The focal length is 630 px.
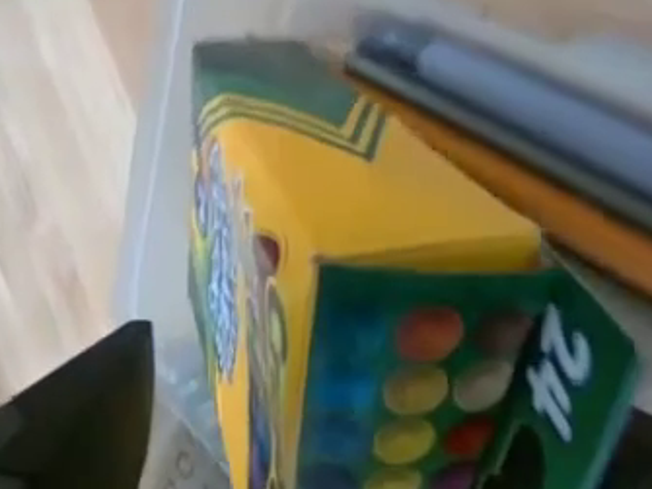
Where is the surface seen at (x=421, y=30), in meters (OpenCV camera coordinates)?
(0.021, -0.048, 0.146)

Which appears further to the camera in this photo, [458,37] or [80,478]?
[458,37]

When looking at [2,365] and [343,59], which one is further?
[2,365]

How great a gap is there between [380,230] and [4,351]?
1.256ft

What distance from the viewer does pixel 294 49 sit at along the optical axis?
0.143 m

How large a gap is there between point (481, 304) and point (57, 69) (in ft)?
0.797

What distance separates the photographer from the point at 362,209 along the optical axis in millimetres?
76

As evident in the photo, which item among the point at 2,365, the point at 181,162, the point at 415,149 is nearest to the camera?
the point at 415,149

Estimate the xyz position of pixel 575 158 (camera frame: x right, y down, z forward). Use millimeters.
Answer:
(46, -16, 125)

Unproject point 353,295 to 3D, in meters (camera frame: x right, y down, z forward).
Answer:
(0.003, 0.005, 0.068)

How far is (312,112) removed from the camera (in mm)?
106

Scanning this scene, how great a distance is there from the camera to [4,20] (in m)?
0.279

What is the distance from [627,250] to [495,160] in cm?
2.9

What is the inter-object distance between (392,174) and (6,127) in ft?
0.927

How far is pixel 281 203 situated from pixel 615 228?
0.234 ft

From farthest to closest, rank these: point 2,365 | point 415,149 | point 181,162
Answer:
1. point 2,365
2. point 181,162
3. point 415,149

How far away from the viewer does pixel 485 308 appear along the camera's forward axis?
0.072 metres

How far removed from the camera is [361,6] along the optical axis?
15.6cm

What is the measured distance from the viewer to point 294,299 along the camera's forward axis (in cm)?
7.0

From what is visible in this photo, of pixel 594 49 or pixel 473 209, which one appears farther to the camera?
pixel 594 49

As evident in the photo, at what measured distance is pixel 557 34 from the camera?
0.130m

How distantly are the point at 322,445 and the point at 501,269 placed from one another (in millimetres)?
29

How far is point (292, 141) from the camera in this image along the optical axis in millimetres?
94
